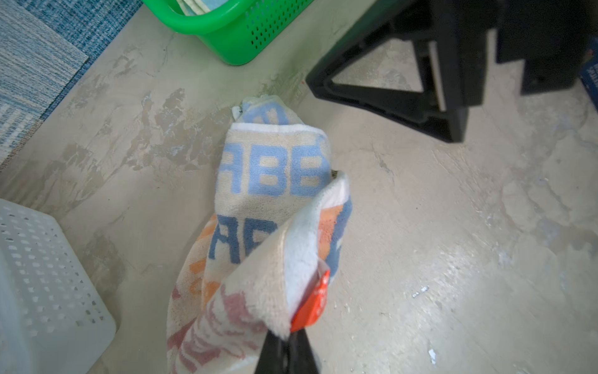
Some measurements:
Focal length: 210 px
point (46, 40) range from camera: 300 mm
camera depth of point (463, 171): 227 mm
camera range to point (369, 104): 111 mm
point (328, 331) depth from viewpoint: 215 mm
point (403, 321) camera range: 209 mm
